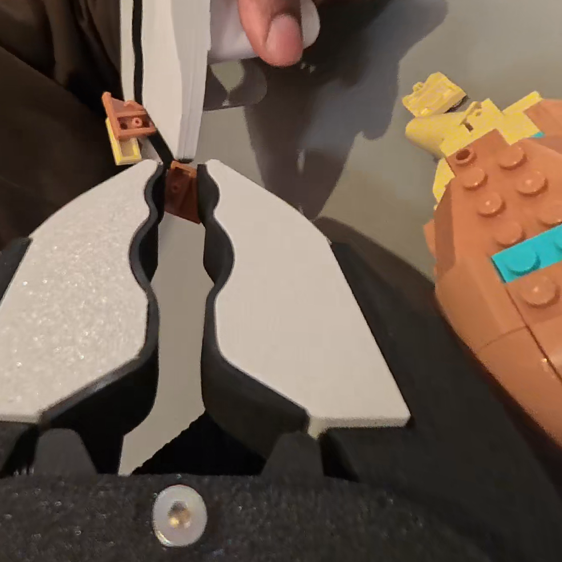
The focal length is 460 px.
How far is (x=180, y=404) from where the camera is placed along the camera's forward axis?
8.34 inches

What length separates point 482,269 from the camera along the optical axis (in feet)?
0.309

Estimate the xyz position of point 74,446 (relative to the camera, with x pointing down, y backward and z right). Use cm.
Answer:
(2.1, -6.0, -2.7)

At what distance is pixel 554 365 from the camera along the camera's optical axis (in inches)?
3.27

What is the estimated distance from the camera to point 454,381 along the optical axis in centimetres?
8.1

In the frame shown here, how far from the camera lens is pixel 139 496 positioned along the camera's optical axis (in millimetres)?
55

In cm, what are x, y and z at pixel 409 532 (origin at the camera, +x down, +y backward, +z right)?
(2.5, -6.0, 1.2)

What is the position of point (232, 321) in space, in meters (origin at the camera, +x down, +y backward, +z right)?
(0.006, -0.081, -0.009)

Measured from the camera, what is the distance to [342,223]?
186mm

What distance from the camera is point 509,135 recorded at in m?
0.120

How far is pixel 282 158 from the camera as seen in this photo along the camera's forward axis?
223 mm

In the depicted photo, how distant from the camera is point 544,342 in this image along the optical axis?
0.276ft
